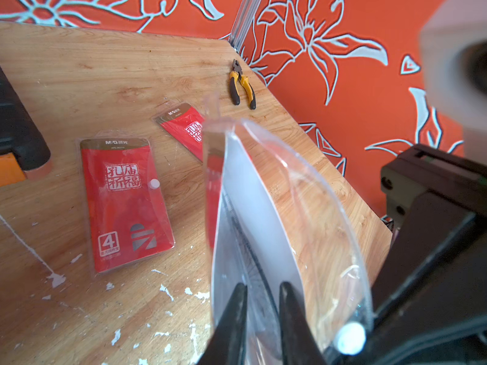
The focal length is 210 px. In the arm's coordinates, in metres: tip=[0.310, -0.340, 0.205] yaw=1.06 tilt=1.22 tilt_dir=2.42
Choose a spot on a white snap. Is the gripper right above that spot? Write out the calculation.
White snap: at (350, 338)
Going straight down, the gripper lands at: (178, 330)
Error right in the image ≈ 0.024 m
Error up in the image ≈ -0.016 m
Image right, in the arm's axes = (cos(yaw), sin(yaw)) = (cos(1.06), sin(1.06)) = (0.489, 0.872)
Image up, in the arm's axes = (-sin(yaw), cos(yaw)) = (-0.872, 0.489)
Move = error right * image right + error up * image up = 0.024 * (0.489, 0.872) + (-0.016) * (-0.872, 0.489) = (0.026, 0.013) m
Target = tip + move = (0.310, -0.340) + (0.026, 0.013) = (0.336, -0.327) m
Distance to move = sqrt(0.026^2 + 0.013^2) = 0.029 m
Lined up (within 0.02 m)? 0.029 >= 0.02, so no
